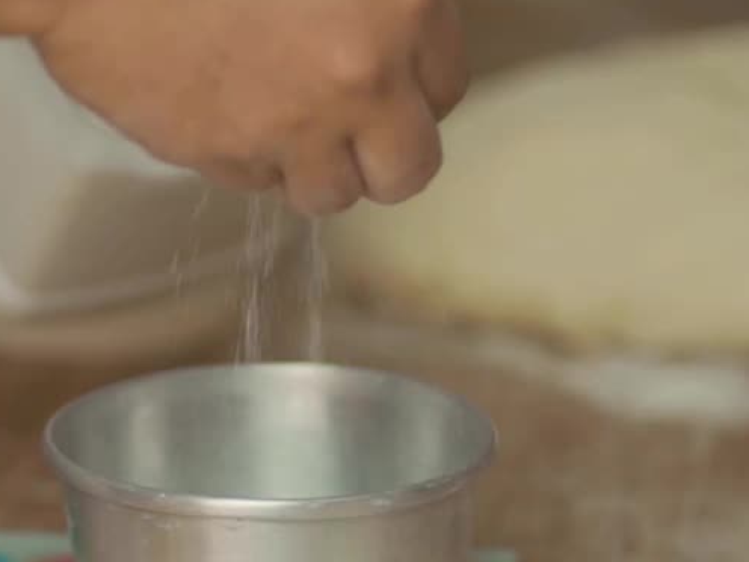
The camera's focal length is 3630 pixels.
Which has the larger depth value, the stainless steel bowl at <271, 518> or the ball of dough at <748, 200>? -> the ball of dough
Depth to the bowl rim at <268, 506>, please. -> about 3.2 feet
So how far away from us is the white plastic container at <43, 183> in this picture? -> about 4.0 feet
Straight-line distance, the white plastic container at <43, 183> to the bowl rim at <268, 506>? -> about 0.9 feet
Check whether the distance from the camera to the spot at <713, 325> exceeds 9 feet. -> no
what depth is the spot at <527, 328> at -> about 4.5 feet
